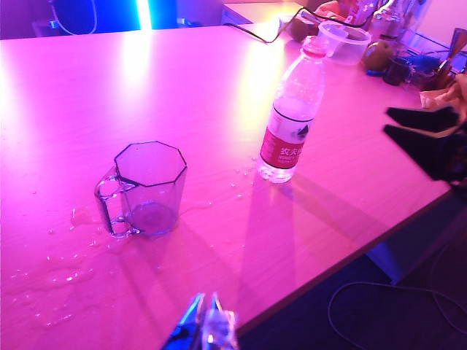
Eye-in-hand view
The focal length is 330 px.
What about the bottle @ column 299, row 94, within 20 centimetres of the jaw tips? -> nope
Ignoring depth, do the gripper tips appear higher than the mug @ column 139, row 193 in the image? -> nope
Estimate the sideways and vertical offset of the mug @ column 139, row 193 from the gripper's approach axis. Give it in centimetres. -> left: 10.5, down: 11.6
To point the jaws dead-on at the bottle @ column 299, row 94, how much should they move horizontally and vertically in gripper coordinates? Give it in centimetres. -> right: 8.8, down: 4.4
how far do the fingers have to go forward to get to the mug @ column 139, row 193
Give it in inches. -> 9.7
